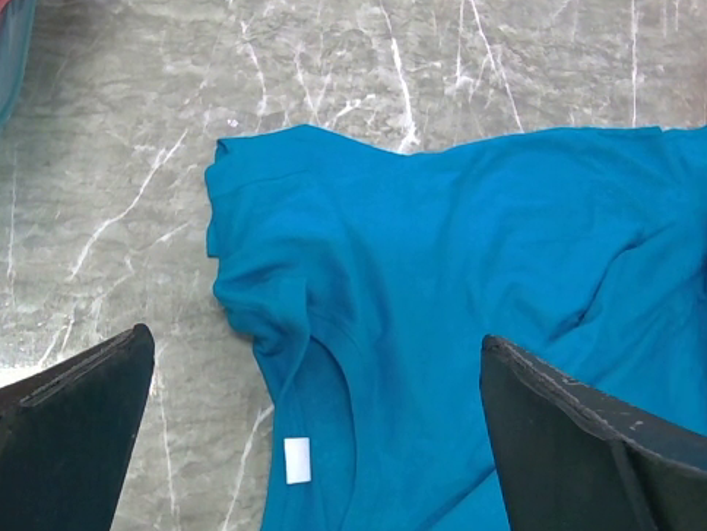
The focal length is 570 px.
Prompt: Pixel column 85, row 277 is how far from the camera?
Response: 34.7 cm from the camera.

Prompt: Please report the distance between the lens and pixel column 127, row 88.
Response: Depth: 39.7 cm.

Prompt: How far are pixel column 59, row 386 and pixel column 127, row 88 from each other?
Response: That's roughly 34.6 cm.

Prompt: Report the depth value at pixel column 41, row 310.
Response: That's 33.2 cm.

